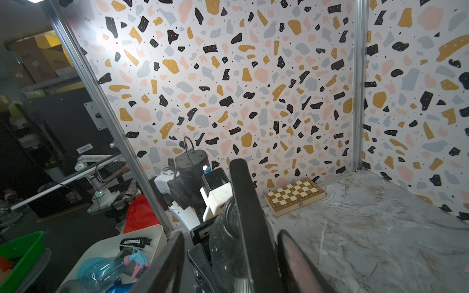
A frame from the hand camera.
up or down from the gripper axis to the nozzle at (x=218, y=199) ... down
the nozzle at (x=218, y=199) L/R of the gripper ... left
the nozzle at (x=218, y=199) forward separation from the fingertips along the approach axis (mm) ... 90
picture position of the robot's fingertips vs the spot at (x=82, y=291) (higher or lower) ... higher
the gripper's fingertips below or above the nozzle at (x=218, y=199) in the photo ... below
